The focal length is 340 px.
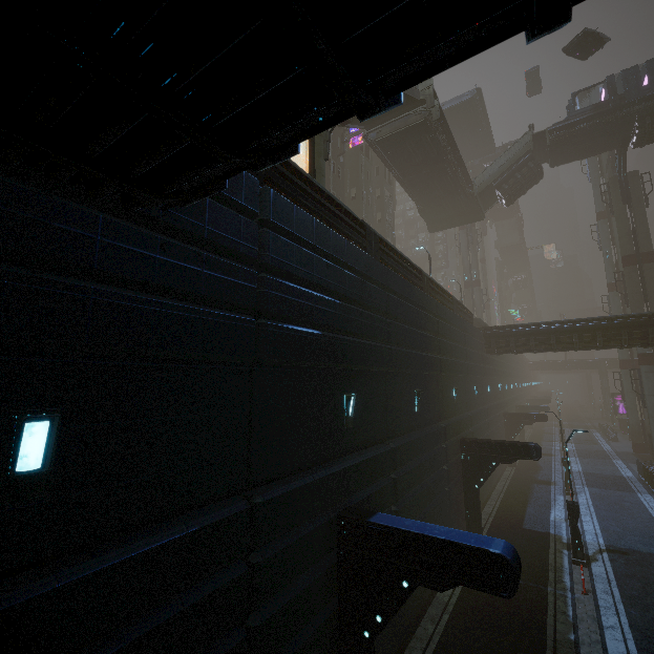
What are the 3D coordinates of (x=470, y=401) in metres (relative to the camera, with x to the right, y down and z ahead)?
(9.37, 4.85, 21.88)

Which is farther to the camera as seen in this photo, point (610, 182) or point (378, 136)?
point (610, 182)

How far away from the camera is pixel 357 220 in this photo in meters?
11.2

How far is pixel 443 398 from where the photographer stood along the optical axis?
657 inches

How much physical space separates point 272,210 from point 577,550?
61.3ft

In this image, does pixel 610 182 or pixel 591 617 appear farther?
pixel 610 182

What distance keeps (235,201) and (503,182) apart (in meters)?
34.7

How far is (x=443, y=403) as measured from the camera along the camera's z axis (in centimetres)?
1660

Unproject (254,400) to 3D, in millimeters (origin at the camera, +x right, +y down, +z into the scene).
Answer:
(-1353, 1366, 6279)

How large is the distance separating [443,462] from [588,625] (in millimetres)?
6382

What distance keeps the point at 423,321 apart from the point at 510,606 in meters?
10.7

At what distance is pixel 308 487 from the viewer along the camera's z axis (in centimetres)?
699

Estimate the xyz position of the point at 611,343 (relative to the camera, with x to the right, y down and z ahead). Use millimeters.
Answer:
(19492, 1142, 22900)

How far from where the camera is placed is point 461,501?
57.5 feet

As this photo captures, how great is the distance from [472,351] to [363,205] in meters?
18.3

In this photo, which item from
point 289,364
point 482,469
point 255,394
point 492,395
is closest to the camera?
point 255,394

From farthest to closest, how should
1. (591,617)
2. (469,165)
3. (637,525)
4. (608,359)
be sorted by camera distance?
1. (608,359)
2. (469,165)
3. (637,525)
4. (591,617)

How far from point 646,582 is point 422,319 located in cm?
1352

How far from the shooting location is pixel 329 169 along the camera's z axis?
94.7 feet

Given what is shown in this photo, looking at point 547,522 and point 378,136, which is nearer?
point 547,522

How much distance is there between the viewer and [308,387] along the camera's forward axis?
7667mm

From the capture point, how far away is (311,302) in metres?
7.73

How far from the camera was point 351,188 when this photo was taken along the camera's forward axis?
34.2m
